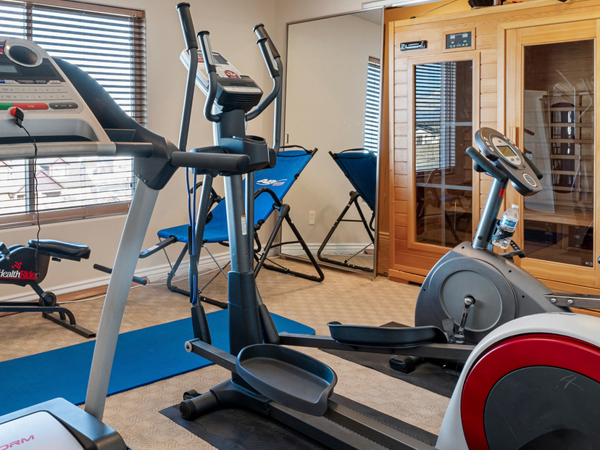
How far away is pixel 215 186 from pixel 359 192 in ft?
4.00

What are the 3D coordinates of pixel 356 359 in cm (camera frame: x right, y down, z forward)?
(24, 66, 336)

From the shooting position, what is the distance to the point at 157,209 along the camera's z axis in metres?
4.59

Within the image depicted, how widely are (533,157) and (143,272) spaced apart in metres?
2.87

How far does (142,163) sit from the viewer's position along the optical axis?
1734 mm

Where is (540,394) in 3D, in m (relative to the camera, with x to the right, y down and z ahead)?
(0.57, 0.41, 1.79)

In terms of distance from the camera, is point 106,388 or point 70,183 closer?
point 106,388

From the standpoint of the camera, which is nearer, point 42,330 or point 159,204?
point 42,330

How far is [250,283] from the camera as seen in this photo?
101 inches

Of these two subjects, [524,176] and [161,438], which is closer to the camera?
[161,438]

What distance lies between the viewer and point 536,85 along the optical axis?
170 inches

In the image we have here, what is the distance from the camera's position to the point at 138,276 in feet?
14.7

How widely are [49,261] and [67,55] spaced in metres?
1.48

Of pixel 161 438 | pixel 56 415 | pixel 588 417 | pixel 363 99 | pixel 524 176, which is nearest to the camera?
pixel 588 417

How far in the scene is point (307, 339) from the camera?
2.72 meters

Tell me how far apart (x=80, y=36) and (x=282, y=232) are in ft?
8.63

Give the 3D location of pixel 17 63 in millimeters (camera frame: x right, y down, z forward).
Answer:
(-772, -439, 1449)

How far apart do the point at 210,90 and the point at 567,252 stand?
2.89 metres

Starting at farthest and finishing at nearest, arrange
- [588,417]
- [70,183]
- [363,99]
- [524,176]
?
[363,99] > [70,183] > [524,176] > [588,417]

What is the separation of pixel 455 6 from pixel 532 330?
10.9 ft

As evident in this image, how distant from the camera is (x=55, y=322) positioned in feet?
11.5

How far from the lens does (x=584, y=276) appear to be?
4.34 metres

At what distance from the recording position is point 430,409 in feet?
9.47
